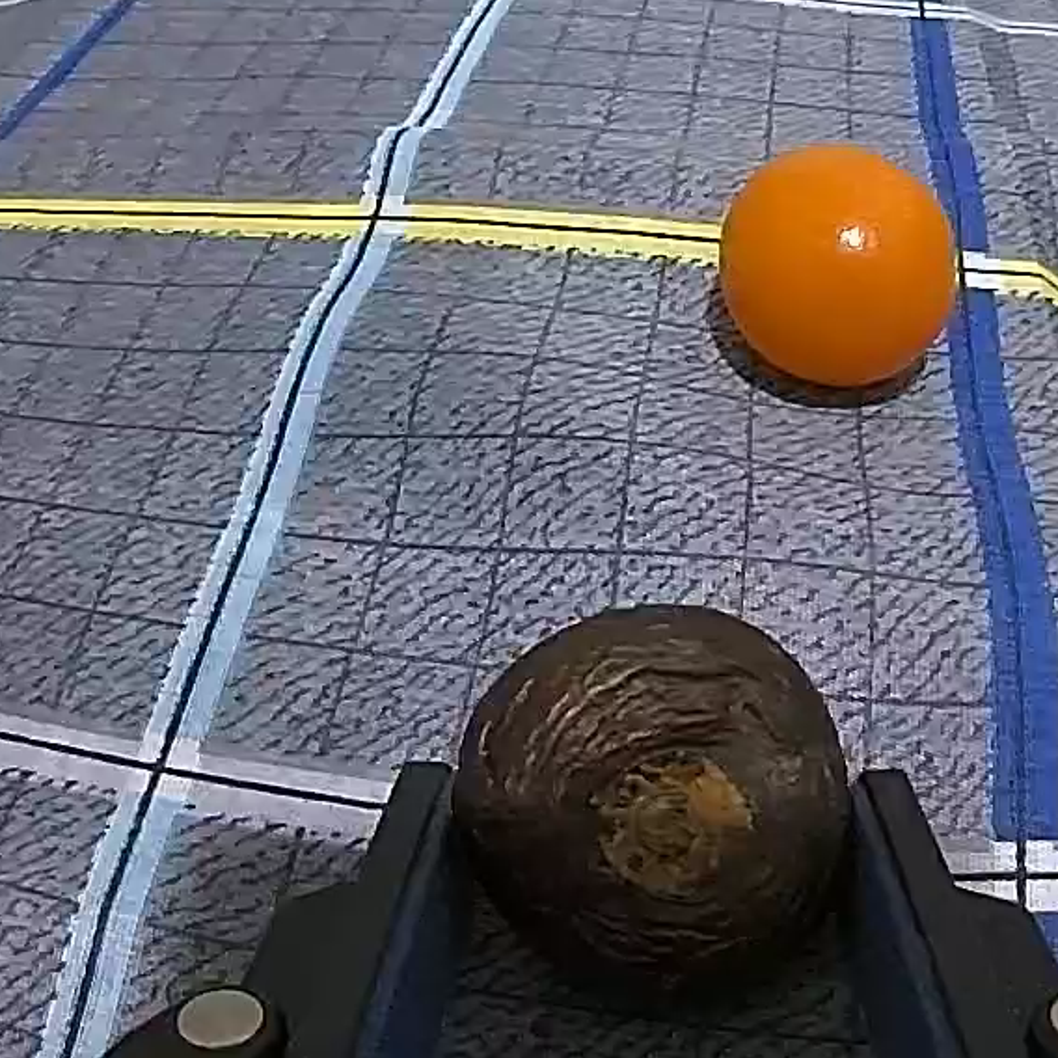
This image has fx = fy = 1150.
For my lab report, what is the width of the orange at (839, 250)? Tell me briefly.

Best guess: 34 millimeters.

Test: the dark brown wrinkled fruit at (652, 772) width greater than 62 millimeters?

nope

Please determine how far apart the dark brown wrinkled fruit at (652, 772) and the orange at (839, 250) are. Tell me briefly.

I'd say 80 millimeters.

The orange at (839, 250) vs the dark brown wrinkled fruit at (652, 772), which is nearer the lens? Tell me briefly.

The dark brown wrinkled fruit is closer to the camera.

